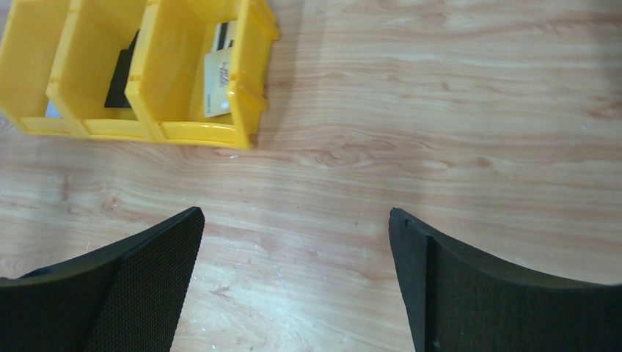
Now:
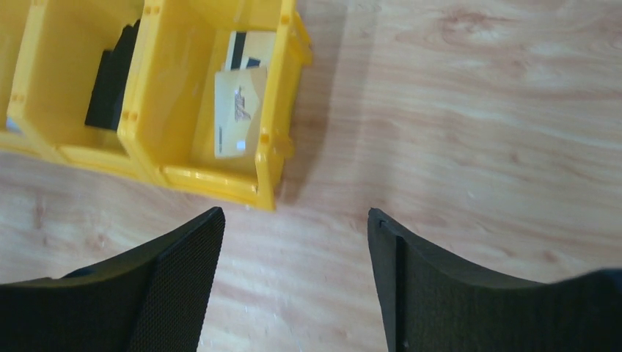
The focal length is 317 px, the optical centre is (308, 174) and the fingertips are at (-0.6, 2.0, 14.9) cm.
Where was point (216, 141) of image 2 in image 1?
[205, 105]
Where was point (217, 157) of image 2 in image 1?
[206, 116]
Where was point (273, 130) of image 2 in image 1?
[240, 69]
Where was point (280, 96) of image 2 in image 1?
[247, 48]
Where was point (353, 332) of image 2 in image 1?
[323, 250]
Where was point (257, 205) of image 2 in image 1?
[234, 145]
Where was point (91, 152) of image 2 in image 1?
[107, 120]
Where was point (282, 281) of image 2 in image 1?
[261, 215]
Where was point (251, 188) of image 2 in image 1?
[229, 128]
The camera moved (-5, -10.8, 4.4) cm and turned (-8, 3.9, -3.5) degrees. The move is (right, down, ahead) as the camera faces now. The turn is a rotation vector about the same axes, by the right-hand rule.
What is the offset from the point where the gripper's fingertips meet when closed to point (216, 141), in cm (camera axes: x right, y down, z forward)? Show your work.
In image 1: (205, 105)
Lens distortion: small
Corrected for the turn = (205, 105) rotated by (8, -3.9, 3.5) degrees = (182, 47)
Disparity in y = 47 − 141 = -94 px
Pixels from centre = 47 − 174 = -127 px
Depth = (focal length × move down − pixels from centre × move ahead) ÷ disparity = (317 × (-10.8) − (-127) × 4.4) ÷ (-94) = (-3423.6 − (-558.8)) ÷ (-94) = -2864.8 ÷ (-94) = 30.5 cm
Right of the camera = (x − centre x) × depth ÷ focal length = (216 − 308) × 30.5 ÷ 317 = -8.9 cm
Down from the camera = (y − centre y) × depth ÷ focal length = (141 − 174) × 30.5 ÷ 317 = -3.2 cm
Offset = (right, down, depth) − fingertips = (-8.9, -3.2, 30.5) − (-0.6, 2.0, 14.9) = (-8.3, -5.2, 15.6) cm
Between the fingers? no
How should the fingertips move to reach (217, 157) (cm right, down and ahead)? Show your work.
In image 1: (206, 116)
Lens distortion: small
Corrected for the turn = (206, 116) rotated by (8, -3.9, 3.5) degrees = (183, 59)
Disparity in y = 59 − 157 = -98 px
Pixels from centre = 59 − 174 = -115 px
Depth = (focal length × move down − pixels from centre × move ahead) ÷ disparity = (317 × (-10.8) − (-115) × 4.4) ÷ (-98) = (-3423.6 − (-506)) ÷ (-98) = -2917.6 ÷ (-98) = 29.8 cm
Right of the camera = (x − centre x) × depth ÷ focal length = (217 − 308) × 29.8 ÷ 317 = -8.6 cm
Down from the camera = (y − centre y) × depth ÷ focal length = (157 − 174) × 29.8 ÷ 317 = -1.6 cm
Offset = (right, down, depth) − fingertips = (-8.6, -1.6, 29.8) − (-0.6, 2.0, 14.9) = (-8.0, -3.6, 14.9) cm
Between the fingers? no
